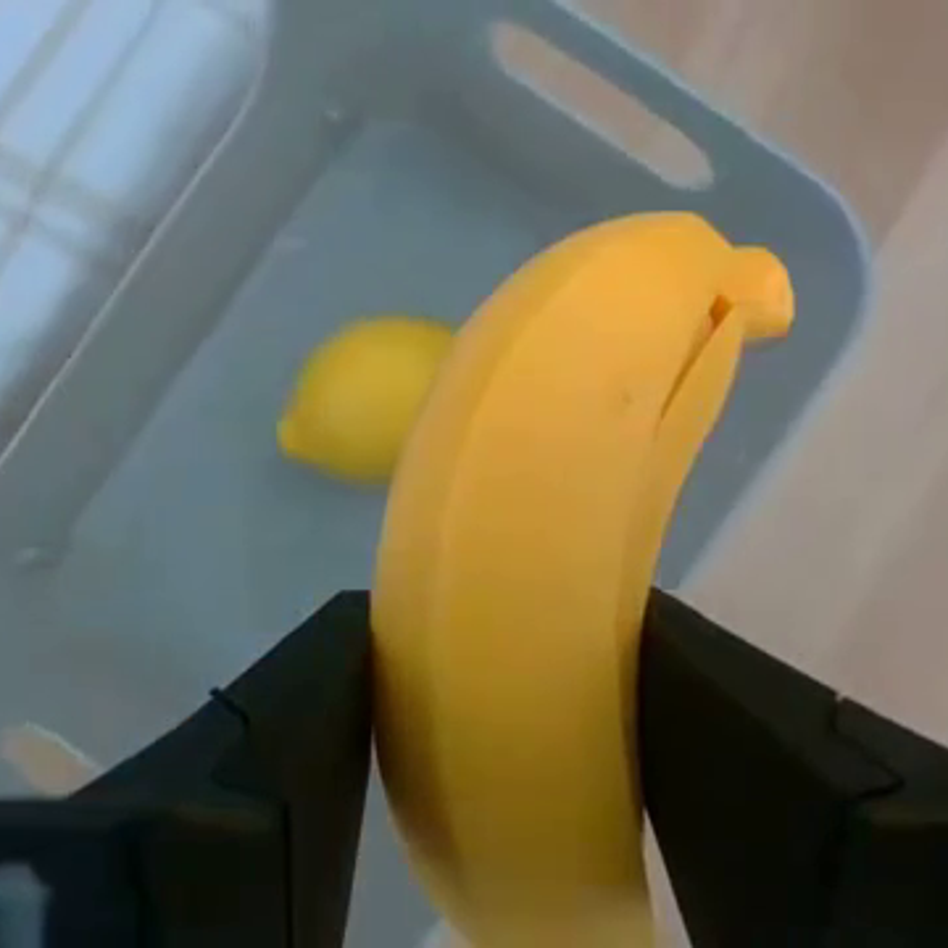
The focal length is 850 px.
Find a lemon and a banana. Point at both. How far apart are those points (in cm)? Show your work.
Lemon: at (369, 369), depth ≈ 19.9 cm
Banana: at (575, 404), depth ≈ 8.1 cm
Difference in the image plane ≈ 3.1 cm
Depth difference = 19.9 − 8.1 = 11.8 cm
Total distance = √(difference in the image plane² + depth difference²) = √(3.1² + 11.8²) = 12.2 cm
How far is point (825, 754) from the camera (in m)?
0.063
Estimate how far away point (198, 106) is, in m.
0.229
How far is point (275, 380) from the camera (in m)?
0.237
